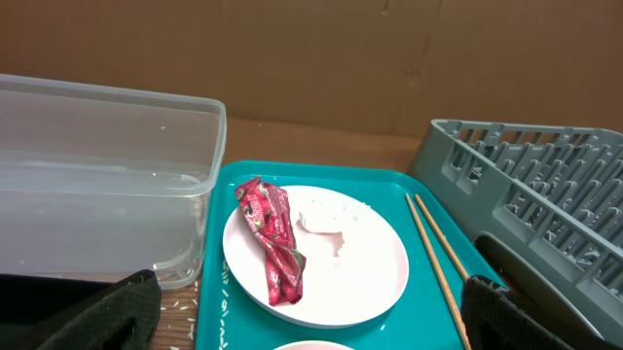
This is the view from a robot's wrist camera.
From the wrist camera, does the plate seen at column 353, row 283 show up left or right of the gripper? right
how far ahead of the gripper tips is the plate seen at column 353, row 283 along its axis about 15.7 cm
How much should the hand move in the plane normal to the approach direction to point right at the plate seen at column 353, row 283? 4.0 cm right; 15.4 cm down
